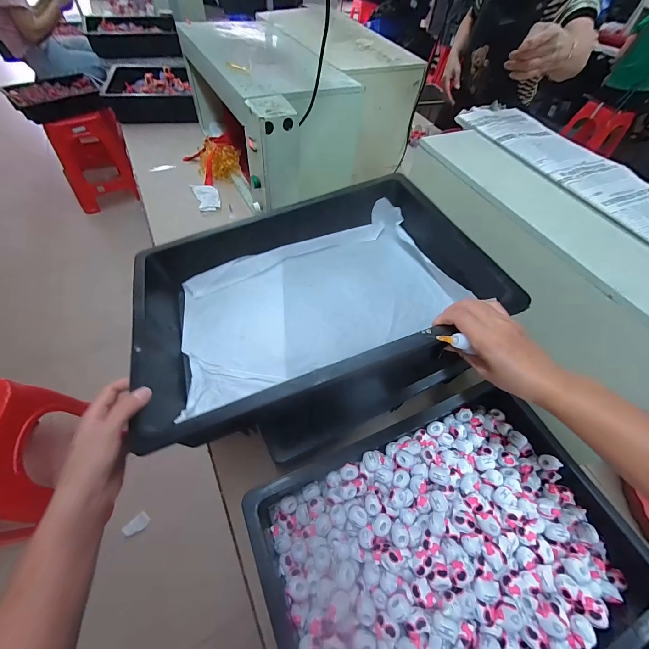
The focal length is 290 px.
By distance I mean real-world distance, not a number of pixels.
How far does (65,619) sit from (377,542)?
0.31 m

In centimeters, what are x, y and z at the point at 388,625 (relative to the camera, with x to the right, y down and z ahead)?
(6.7, 31.4, 30.7)

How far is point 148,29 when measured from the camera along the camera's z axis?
1392 millimetres

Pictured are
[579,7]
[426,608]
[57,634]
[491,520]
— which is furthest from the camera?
[579,7]

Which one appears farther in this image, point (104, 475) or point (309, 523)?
point (309, 523)

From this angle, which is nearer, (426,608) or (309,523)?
(426,608)

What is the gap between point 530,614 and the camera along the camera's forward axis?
336 mm

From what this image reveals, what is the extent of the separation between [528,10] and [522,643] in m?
1.36

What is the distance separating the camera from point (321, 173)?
0.73 m

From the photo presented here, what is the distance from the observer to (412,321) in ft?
1.41

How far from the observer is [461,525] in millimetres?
356

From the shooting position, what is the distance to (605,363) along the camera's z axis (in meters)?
0.39

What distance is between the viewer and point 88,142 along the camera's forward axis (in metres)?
1.65

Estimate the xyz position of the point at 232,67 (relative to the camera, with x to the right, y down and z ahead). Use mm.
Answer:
(-199, -559, 640)

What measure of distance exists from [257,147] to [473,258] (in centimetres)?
47.8

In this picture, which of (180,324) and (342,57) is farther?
(342,57)

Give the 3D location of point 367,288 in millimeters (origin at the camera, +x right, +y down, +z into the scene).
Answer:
(70, -58, 479)

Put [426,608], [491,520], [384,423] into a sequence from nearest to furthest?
[426,608] → [491,520] → [384,423]

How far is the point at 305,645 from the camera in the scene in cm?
29.9

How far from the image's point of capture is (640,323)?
13.79 inches

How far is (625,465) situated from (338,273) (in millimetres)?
399

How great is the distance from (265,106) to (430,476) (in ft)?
2.27

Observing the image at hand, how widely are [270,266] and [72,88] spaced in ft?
6.40
